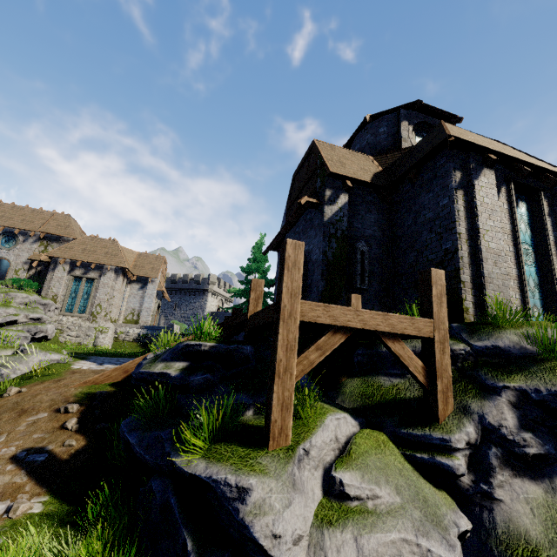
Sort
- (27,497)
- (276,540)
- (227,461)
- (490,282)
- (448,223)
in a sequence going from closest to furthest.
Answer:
(276,540) < (227,461) < (27,497) < (490,282) < (448,223)

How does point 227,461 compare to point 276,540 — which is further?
point 227,461

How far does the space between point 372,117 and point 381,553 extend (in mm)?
17120

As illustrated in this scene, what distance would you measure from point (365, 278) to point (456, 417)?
6108 mm

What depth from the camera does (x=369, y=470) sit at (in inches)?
165

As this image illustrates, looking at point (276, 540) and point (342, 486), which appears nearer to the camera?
point (276, 540)

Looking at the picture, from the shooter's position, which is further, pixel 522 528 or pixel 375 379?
pixel 375 379

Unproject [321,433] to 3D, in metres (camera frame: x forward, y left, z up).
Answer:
(4.39, -0.68, -2.45)

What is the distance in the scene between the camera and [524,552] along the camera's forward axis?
375 centimetres

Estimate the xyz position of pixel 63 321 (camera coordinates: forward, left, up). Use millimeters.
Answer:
(24906, 19186, -3853)

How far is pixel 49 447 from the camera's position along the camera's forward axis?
6062mm

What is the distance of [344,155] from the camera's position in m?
12.9

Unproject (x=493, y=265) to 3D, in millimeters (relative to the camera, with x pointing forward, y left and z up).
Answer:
(8078, -6248, 366)

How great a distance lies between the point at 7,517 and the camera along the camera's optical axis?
4582 millimetres

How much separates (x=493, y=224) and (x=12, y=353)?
18.0 m

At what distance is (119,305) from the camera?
28875 mm

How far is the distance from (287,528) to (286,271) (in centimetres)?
333

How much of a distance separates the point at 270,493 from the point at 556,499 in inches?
171

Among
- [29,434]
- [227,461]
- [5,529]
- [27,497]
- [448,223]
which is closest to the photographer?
[227,461]

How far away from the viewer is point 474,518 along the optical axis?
419cm

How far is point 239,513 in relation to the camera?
3324 millimetres

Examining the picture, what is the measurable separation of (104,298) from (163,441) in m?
26.1

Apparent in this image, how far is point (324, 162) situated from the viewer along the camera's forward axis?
11336 millimetres
